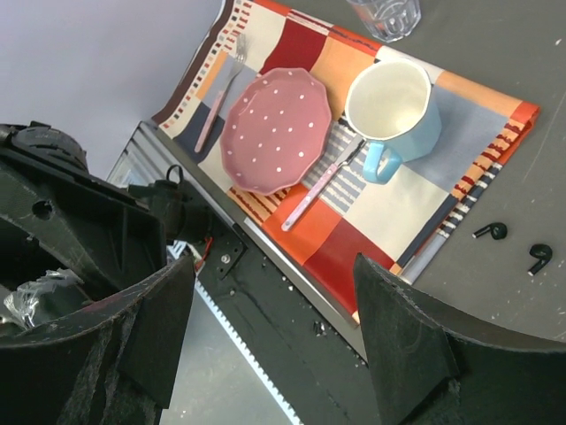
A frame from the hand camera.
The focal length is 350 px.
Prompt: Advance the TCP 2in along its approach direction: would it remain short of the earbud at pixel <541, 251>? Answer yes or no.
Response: yes

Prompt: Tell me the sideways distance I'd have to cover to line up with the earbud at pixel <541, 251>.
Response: right: 9.9in

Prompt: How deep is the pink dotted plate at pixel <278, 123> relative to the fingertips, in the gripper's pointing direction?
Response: roughly 14.3in

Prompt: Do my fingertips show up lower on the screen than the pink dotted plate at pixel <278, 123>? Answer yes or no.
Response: yes

